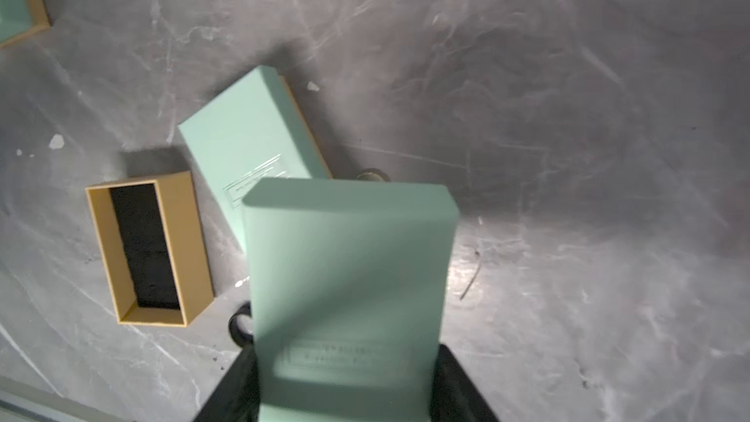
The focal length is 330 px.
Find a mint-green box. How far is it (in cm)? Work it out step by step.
Location: (361, 362)
Opposite edges: (251, 308), (439, 328)
Apparent size = sqrt((439 - 251)^2 + (328 - 308)^2) = 189 px
Real size ≈ 4.6 cm
Depth = focal length * real size / apparent size = 330 * 4.6 / 189 = 8.0 cm
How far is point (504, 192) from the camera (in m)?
0.151
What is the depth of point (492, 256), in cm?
15.7
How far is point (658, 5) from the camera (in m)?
0.125
